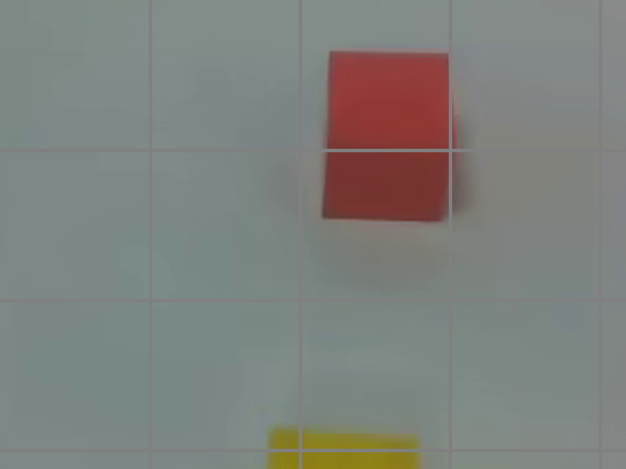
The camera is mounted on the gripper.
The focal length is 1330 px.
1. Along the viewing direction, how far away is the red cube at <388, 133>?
Somewhere near 17 inches.
